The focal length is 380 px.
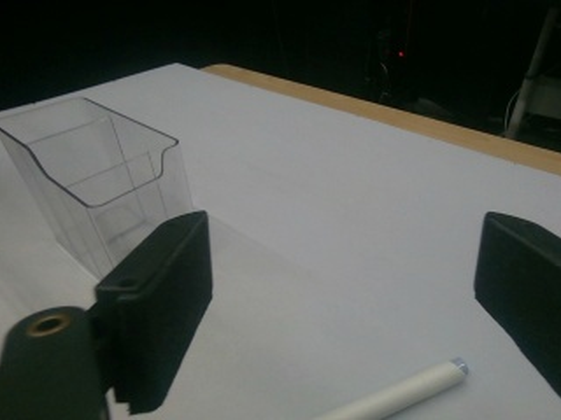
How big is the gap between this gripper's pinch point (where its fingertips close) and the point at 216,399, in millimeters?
141

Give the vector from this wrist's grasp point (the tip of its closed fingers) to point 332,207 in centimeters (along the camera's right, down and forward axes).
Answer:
(3.2, -0.9, 22.9)

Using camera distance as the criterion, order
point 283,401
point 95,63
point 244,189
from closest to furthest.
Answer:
point 283,401 < point 244,189 < point 95,63

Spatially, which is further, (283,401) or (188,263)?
(283,401)

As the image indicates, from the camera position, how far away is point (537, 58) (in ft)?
4.59

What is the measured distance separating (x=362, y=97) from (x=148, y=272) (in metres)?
1.80

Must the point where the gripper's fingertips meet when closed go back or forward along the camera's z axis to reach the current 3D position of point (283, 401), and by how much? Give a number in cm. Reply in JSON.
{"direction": "forward", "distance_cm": 9.0}

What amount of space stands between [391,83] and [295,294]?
208.1cm

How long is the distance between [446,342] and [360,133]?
290mm

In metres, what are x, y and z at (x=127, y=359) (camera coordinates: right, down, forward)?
(-0.027, 0.026, 0.068)

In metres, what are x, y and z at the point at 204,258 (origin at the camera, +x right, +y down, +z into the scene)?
(-0.018, 0.012, 0.092)

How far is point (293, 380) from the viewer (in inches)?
8.28

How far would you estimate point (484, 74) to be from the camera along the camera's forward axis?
1690 millimetres

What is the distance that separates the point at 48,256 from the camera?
0.994 feet

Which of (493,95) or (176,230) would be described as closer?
(176,230)

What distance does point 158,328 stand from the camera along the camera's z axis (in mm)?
70

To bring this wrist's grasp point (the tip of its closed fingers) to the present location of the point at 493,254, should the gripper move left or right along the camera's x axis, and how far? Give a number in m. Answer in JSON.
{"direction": "right", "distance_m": 0.034}

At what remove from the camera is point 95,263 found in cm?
25.4

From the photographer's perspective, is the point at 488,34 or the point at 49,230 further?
the point at 488,34

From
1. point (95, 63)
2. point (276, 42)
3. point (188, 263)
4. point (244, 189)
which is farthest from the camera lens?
point (276, 42)

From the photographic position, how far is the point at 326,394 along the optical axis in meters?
0.20

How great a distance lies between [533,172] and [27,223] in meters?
0.48

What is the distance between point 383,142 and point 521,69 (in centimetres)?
151.1

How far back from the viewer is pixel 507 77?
1.60 metres

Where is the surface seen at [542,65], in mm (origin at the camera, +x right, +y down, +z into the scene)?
(1039, -574, 1443)

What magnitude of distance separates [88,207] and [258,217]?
0.15 m

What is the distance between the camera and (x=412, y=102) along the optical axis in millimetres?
2195
